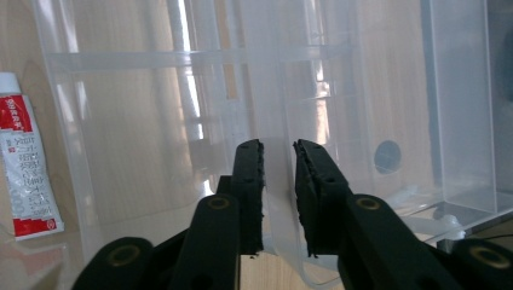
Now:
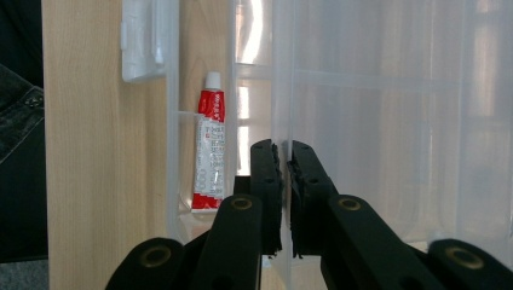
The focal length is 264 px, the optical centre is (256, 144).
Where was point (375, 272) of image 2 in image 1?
on the gripper
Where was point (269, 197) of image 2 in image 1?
on the gripper
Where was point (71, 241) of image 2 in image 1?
out of view
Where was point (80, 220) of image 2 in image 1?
out of view
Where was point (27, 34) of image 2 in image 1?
out of view
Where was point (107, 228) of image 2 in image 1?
out of view
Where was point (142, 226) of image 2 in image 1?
out of view
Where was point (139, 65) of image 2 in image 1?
out of view
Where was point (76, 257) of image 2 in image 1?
out of view
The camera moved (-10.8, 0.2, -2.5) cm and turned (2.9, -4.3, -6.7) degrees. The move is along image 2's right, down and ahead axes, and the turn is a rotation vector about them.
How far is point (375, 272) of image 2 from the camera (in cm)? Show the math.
Match in image 1: it moves with the camera, so can't triangulate
Estimated depth ≈ 4.9 cm
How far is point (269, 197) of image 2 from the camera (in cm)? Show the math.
Match in image 1: it moves with the camera, so can't triangulate
Estimated depth ≈ 8.1 cm
